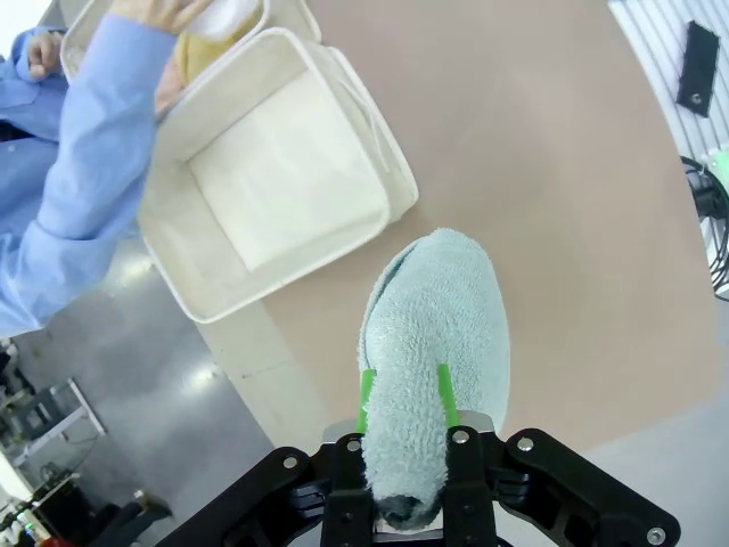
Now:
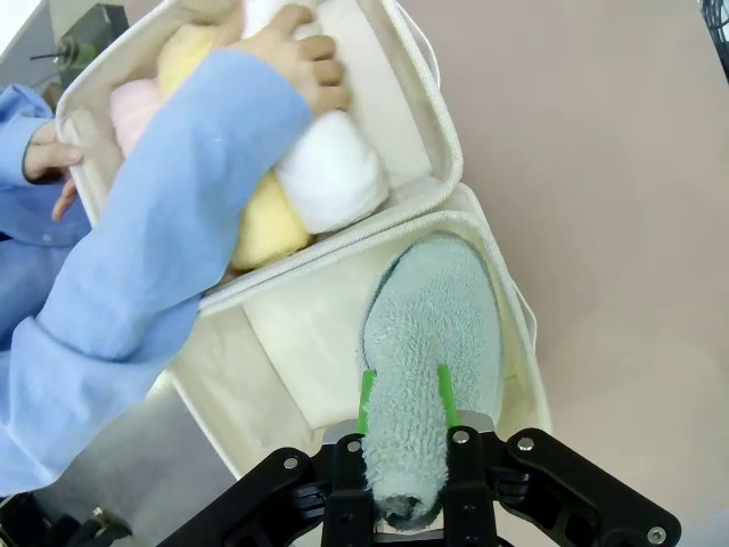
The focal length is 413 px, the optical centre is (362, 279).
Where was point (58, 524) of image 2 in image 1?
[101, 513]
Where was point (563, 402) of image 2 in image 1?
[464, 226]
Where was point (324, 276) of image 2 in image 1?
[247, 137]
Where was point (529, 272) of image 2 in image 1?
[399, 104]
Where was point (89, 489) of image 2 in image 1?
[130, 473]
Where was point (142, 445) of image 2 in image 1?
[176, 416]
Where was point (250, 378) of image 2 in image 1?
[196, 224]
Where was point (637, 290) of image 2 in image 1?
[507, 106]
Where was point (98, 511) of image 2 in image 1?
[139, 493]
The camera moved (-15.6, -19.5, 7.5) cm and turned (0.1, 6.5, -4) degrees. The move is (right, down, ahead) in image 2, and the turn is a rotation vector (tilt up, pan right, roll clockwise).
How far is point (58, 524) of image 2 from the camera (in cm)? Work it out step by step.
Match in image 1: (101, 513)
Lens distortion: too large to triangulate
Depth by eye: about 247.9 cm
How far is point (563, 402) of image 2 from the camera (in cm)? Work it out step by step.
Match in image 1: (464, 226)
Lens distortion: too large to triangulate
Depth by eye: about 41.4 cm
